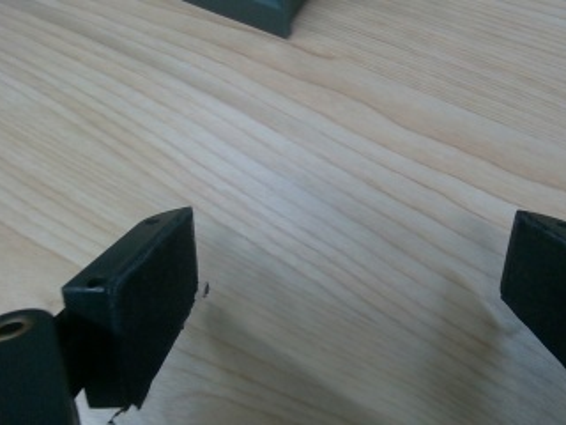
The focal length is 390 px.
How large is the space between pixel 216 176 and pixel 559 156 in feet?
0.384

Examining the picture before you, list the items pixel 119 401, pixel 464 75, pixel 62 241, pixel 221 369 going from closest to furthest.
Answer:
pixel 119 401
pixel 221 369
pixel 62 241
pixel 464 75

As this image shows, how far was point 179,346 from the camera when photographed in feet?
0.350

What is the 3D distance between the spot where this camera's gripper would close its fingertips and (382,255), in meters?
0.014

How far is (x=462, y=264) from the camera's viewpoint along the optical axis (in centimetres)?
10.9

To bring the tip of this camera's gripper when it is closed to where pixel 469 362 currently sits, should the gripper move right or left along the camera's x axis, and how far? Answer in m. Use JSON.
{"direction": "right", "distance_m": 0.032}

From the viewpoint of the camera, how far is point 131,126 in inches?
5.69

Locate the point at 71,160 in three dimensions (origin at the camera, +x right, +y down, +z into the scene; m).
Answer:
(-0.073, -0.018, 0.139)

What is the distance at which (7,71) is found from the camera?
0.539 feet

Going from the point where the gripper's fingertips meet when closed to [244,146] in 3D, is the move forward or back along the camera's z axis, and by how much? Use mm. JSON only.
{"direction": "forward", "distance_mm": 25}

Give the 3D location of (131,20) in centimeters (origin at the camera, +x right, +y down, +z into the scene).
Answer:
(-6.7, -8.5, 17.5)

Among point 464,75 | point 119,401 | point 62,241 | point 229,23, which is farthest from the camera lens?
point 229,23

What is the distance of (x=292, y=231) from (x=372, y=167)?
35 mm

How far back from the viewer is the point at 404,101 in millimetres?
140

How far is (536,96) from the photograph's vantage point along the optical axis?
0.137 meters

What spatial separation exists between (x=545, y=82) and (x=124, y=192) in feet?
0.524

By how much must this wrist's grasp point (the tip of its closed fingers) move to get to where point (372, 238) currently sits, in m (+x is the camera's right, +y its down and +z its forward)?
(0.010, 0.001, 0.004)

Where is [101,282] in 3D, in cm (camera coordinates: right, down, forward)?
(-2.9, 1.1, 6.4)

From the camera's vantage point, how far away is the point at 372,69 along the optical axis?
0.490ft

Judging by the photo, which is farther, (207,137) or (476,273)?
(207,137)

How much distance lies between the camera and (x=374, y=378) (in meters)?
0.098

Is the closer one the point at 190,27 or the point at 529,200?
the point at 529,200

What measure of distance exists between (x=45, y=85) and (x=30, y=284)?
8.4cm

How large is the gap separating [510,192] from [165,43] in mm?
146

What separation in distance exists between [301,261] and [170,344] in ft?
0.150

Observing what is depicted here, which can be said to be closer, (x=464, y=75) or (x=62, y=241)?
(x=62, y=241)

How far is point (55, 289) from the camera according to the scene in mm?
117
